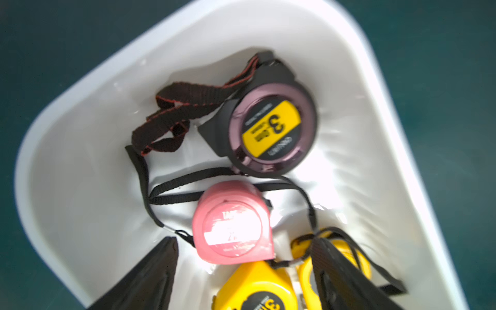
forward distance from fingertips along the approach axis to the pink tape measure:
21mm
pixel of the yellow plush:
Not in this picture
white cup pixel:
No white cup in this image
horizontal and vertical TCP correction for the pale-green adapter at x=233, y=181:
Not in view
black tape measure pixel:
x=271, y=128
